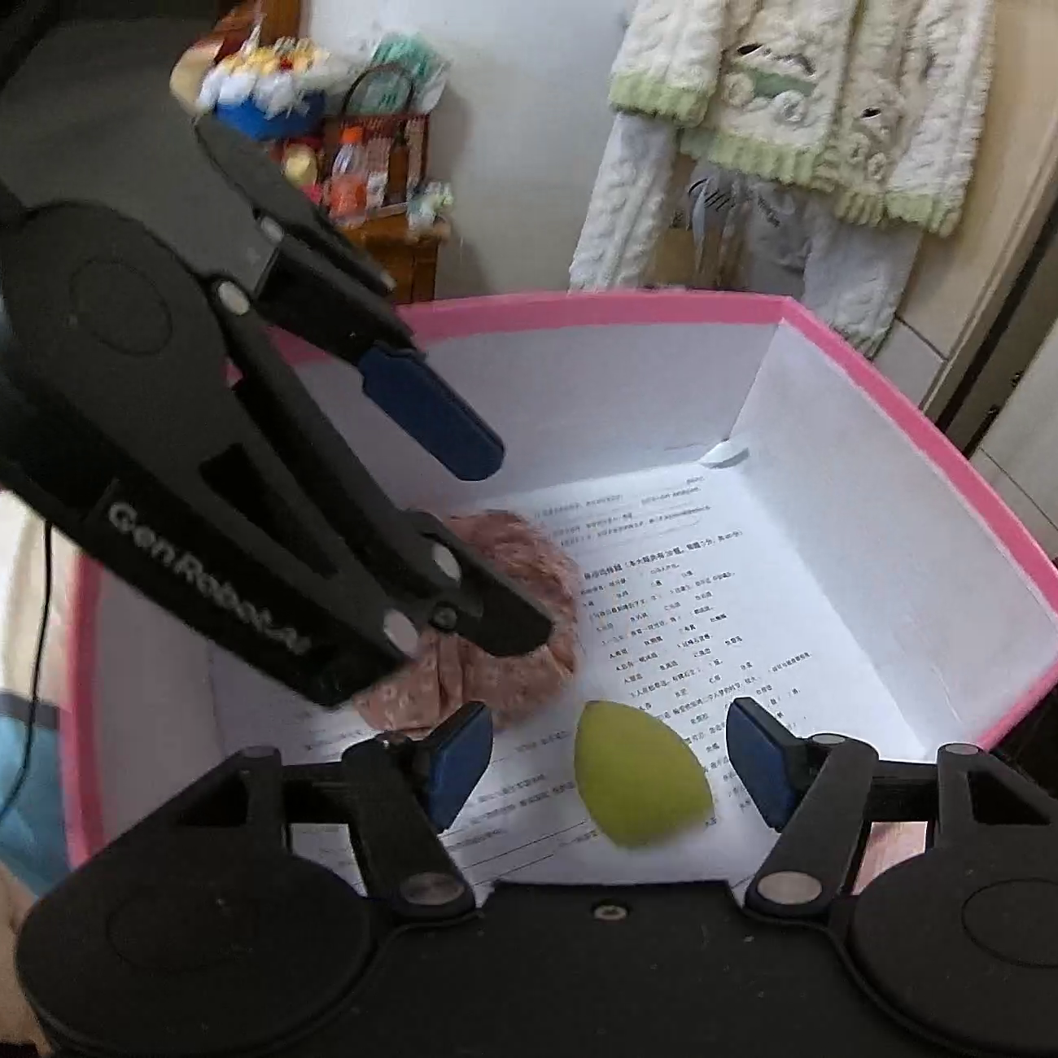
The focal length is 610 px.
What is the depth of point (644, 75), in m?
0.54
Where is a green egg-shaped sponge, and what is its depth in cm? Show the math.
Location: (641, 784)
Endpoints: (579, 792), (685, 743)
Span in pixels = sqrt((685 - 579)^2 + (792 - 743)^2) = 117 px
True span ≈ 3.9 cm
Depth = focal length * true span / span in pixels = 610 * 3.9 / 117 = 20.3 cm
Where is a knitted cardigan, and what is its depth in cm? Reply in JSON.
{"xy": [859, 101], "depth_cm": 58.6}
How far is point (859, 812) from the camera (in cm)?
7.3
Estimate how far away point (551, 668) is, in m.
0.22
